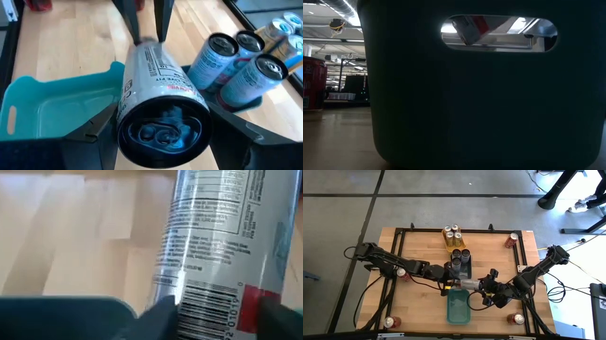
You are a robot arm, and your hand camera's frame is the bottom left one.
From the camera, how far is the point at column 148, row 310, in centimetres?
9.1 centimetres
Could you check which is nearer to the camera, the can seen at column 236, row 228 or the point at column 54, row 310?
the can seen at column 236, row 228
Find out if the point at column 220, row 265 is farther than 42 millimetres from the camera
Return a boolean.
true
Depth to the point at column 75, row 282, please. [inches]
14.5 inches
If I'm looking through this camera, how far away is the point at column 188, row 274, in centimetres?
10.6 centimetres
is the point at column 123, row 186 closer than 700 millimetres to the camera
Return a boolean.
true
